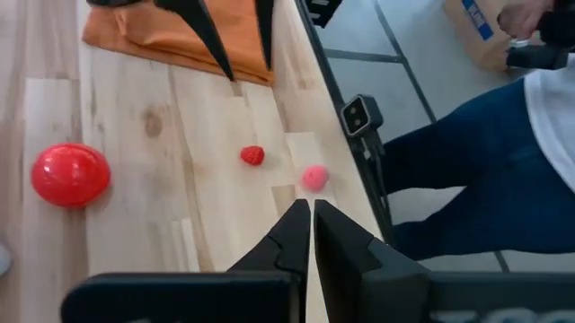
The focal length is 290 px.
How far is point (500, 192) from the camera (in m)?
0.583
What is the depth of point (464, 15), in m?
2.730
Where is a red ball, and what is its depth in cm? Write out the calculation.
Location: (70, 174)
Opposite edges: (70, 143), (70, 208)
Apparent size = 208 − 143 = 65 px
Real size ≈ 5.5 cm
Distance = focal length × real size ÷ apparent size = 290 × 5.5 ÷ 65 = 24.5 cm
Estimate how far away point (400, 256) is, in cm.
6.5
